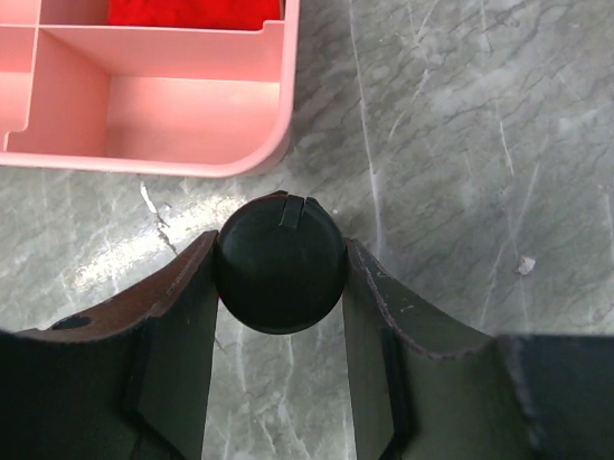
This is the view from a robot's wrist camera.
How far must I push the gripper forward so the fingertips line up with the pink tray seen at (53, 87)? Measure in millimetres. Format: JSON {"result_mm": 85}
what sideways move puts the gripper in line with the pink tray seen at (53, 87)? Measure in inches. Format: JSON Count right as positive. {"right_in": -4}
